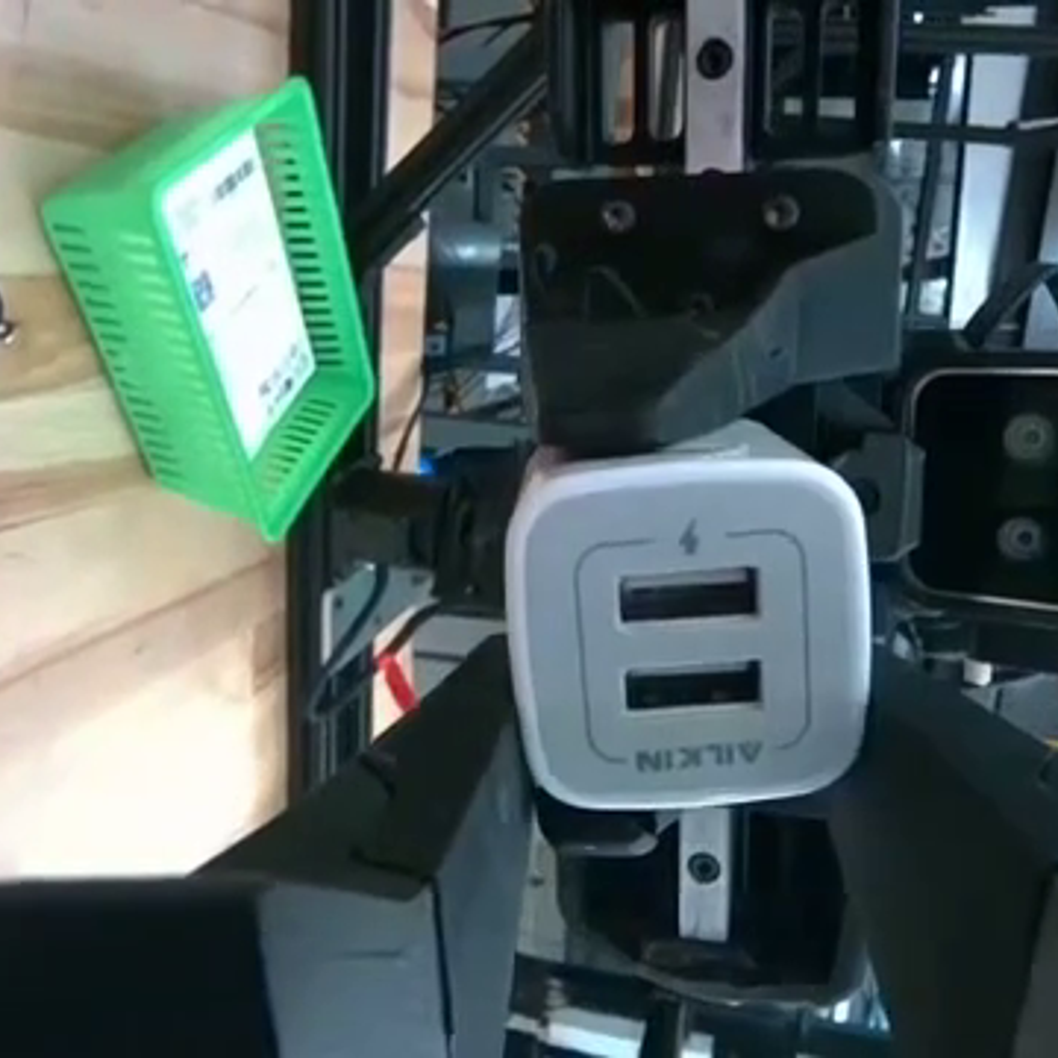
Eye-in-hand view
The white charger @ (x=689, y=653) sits 8.5 centimeters from the camera.
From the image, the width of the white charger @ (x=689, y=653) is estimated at 3.2 centimeters.
